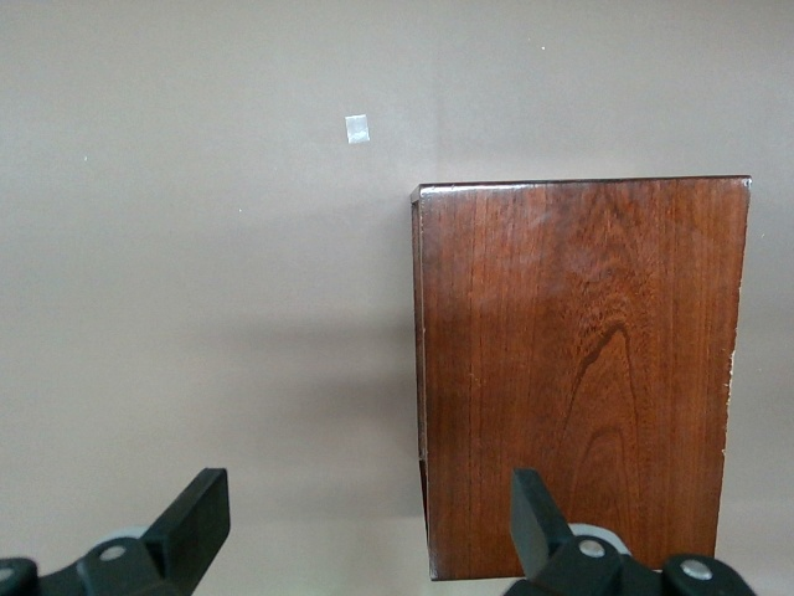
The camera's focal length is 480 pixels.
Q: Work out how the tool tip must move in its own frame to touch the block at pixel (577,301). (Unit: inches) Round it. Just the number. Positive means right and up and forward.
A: (6, 2, 9)
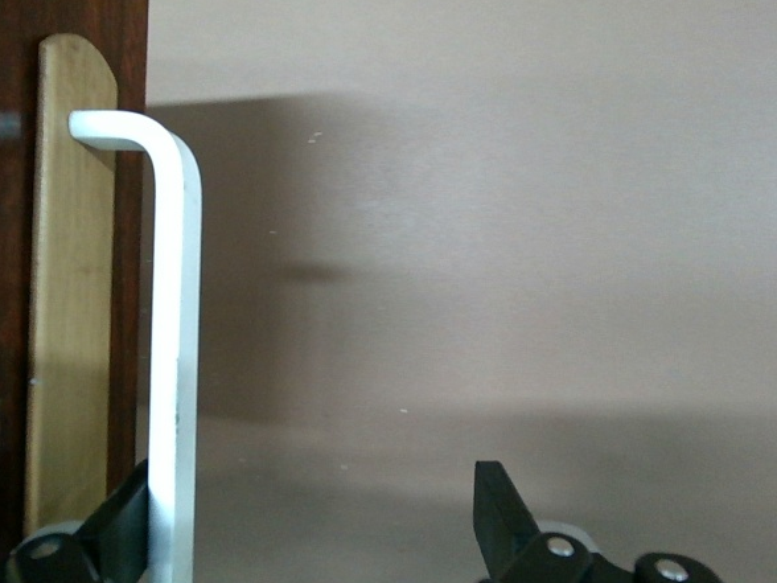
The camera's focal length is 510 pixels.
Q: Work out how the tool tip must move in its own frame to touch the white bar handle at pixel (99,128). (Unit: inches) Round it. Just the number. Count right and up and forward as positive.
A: (-2, 4, -1)
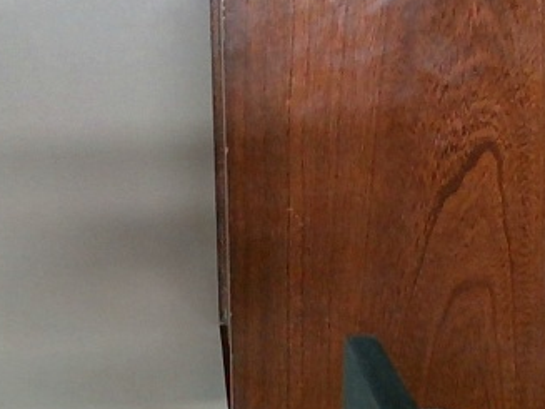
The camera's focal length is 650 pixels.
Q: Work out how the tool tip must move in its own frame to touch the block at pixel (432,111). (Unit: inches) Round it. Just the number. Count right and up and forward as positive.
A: (6, 2, 9)
